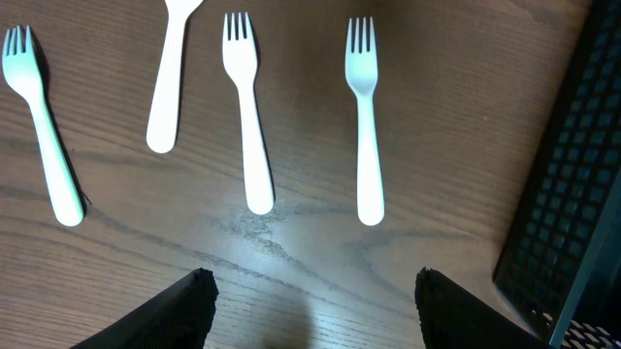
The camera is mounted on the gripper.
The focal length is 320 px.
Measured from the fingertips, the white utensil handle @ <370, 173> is 0.174 m away.
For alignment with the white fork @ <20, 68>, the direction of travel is left.
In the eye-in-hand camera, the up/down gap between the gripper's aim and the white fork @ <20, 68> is 0.041 m up.
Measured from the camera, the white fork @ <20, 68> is 0.236 m away.
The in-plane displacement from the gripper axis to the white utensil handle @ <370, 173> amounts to 0.047 m right and 0.040 m down.
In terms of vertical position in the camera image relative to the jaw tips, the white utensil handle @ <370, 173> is further up.
